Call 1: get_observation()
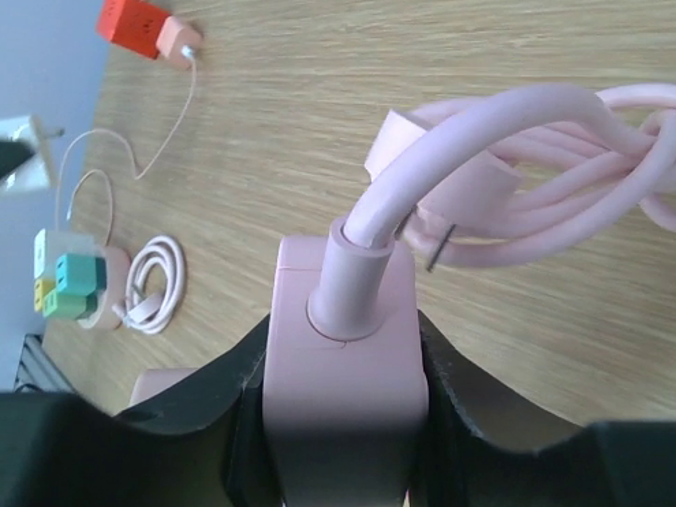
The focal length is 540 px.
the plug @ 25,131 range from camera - 15.6 inches.
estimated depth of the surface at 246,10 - 20.9 inches.
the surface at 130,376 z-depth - 23.6 inches.
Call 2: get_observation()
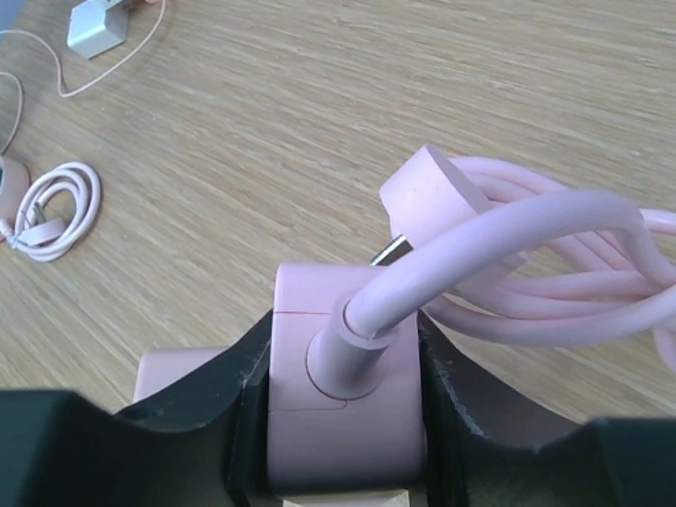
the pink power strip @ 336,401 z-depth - 3.9 inches.
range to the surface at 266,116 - 17.7 inches.
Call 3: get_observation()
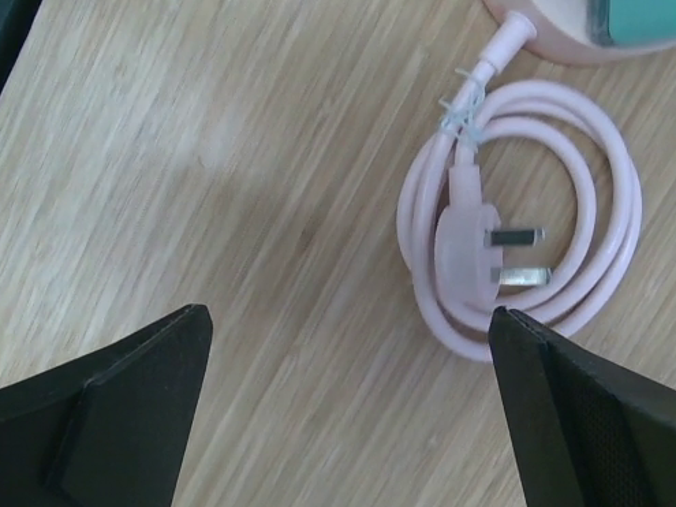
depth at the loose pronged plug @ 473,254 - 7.2 inches.
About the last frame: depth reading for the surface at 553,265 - 8.6 inches.
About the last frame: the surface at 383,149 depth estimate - 7.9 inches.
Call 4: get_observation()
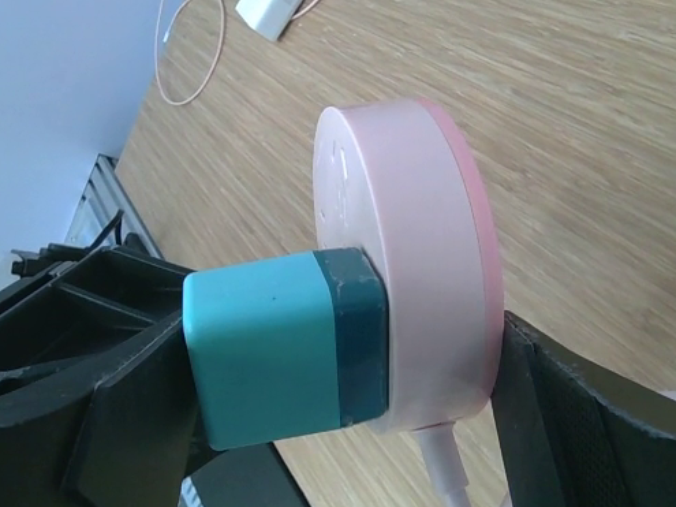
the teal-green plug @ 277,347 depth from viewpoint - 4.6 inches.
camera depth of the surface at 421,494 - 13.1 inches.
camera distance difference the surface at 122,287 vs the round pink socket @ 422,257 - 3.4 inches.
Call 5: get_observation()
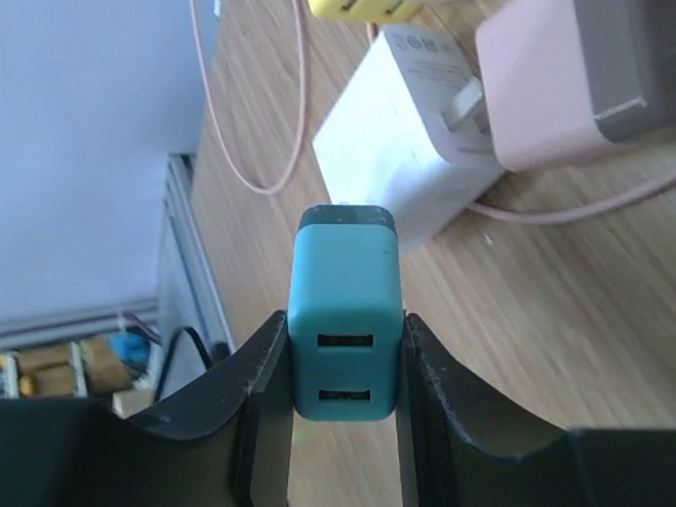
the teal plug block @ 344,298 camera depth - 4.6 inches.
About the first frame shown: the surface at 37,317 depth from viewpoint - 33.9 inches.
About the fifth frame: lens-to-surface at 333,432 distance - 11.8 inches.
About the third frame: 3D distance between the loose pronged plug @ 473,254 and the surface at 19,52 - 6.6 inches.
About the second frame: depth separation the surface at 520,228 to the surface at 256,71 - 15.3 inches.
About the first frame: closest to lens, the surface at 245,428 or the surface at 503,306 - The surface at 245,428.
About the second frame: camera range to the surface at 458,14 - 15.4 inches.
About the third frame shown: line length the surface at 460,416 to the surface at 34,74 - 8.2 inches.
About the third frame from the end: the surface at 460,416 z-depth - 9.1 inches.
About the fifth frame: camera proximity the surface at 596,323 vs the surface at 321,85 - The surface at 596,323.
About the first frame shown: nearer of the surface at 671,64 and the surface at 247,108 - The surface at 671,64.
